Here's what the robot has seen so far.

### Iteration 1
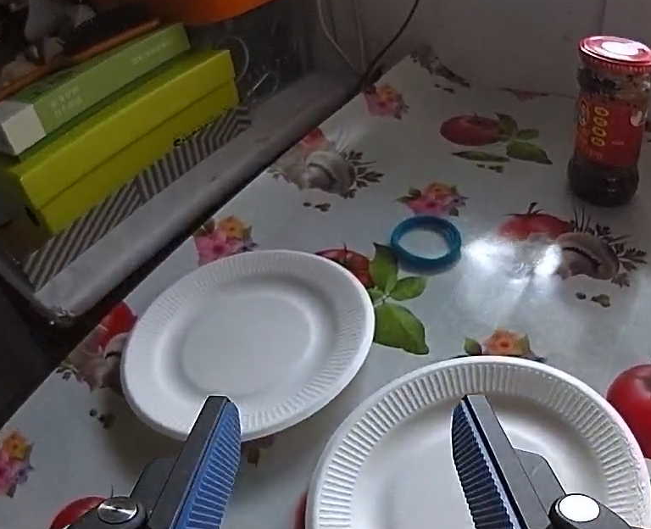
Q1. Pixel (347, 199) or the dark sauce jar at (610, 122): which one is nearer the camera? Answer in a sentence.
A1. In the comparison between pixel (347, 199) and the dark sauce jar at (610, 122), the closer to the camera is the dark sauce jar at (610, 122).

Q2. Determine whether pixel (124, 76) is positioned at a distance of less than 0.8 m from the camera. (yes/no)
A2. yes


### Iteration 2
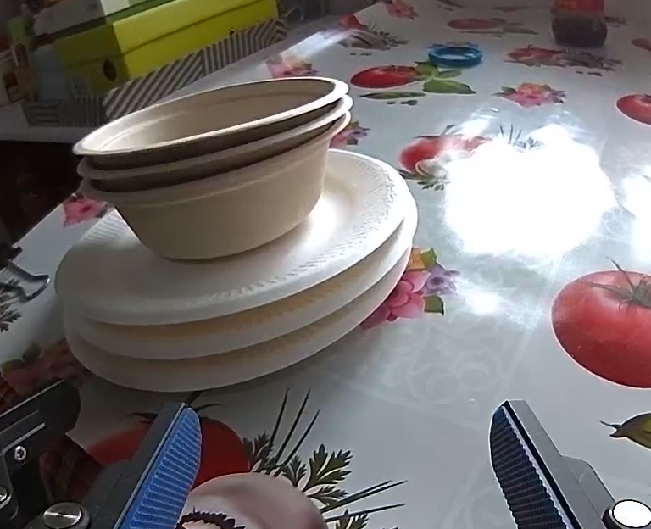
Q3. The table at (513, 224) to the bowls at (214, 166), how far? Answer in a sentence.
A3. The distance of the table at (513, 224) from the bowls at (214, 166) is about 0.151 m.

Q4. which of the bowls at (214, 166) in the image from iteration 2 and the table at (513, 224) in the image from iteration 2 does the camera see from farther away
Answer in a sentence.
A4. Out of the bowls at (214, 166) in the image from iteration 2 and the table at (513, 224) in the image from iteration 2, the one further from the camera is the table.

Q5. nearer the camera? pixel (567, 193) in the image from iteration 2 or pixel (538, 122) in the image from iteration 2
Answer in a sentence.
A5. For pixel (567, 193) in the image from iteration 2 versus pixel (538, 122) in the image from iteration 2, closer to the camera is pixel (567, 193) in the image from iteration 2.

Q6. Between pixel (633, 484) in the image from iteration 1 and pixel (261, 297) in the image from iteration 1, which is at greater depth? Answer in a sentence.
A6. Of pixel (633, 484) in the image from iteration 1 and pixel (261, 297) in the image from iteration 1, the one sitting further away is pixel (261, 297) in the image from iteration 1.

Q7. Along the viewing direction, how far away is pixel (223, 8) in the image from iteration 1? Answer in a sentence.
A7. The distance from the camera to pixel (223, 8) in the image from iteration 1 is 0.529 m.

